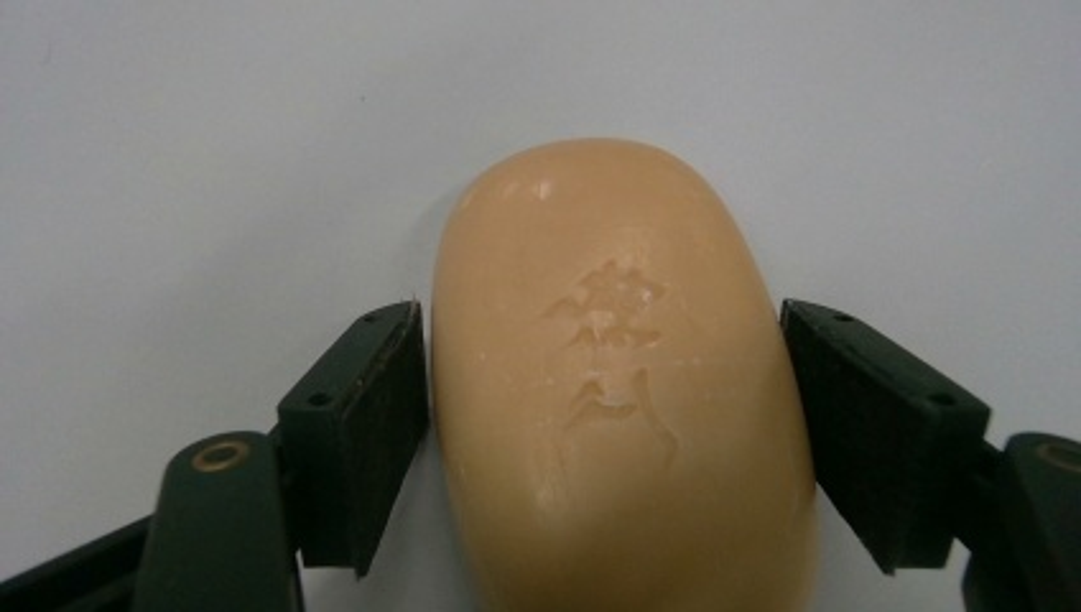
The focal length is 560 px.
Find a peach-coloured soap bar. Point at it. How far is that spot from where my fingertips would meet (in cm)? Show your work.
Where the fingertips would meet: pixel (587, 343), depth ≈ 11.4 cm
Peach-coloured soap bar: pixel (620, 414), depth ≈ 7.1 cm
Forward = object depth − fingertip depth = 7.1 − 11.4 = -4.3 cm
Right of the fingertips ≈ 0.1 cm
Down from the fingertips ≈ 0.6 cm
Distance = √(forward² + right² + down²) = √((-4.3)² + 0.1² + 0.6²) = 4.3 cm
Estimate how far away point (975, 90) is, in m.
0.128
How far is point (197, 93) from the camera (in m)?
0.132
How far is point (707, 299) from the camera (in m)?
0.078
